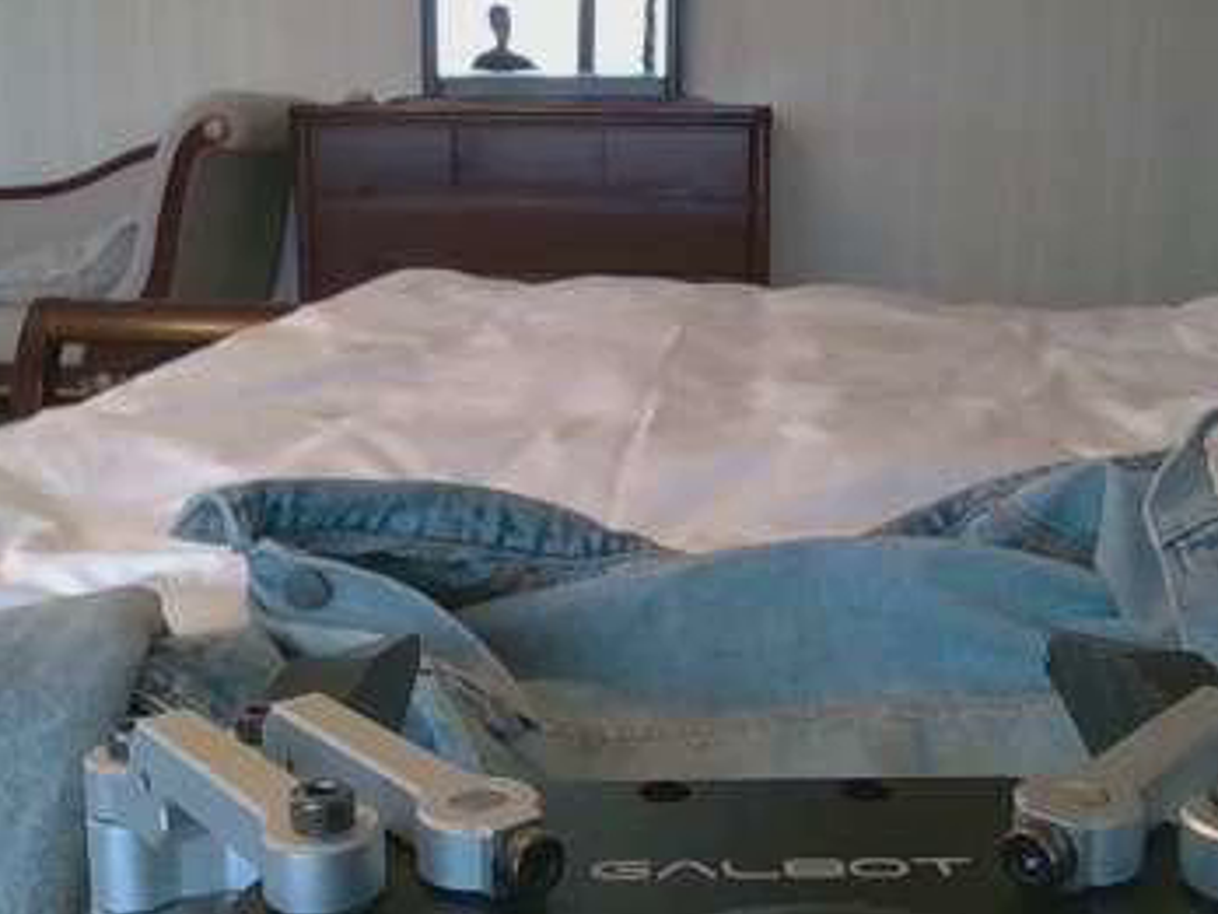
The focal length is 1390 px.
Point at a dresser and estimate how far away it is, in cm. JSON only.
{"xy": [491, 187], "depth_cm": 333.0}
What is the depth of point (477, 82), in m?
3.734
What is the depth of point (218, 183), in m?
3.209
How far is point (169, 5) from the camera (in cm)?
378.2
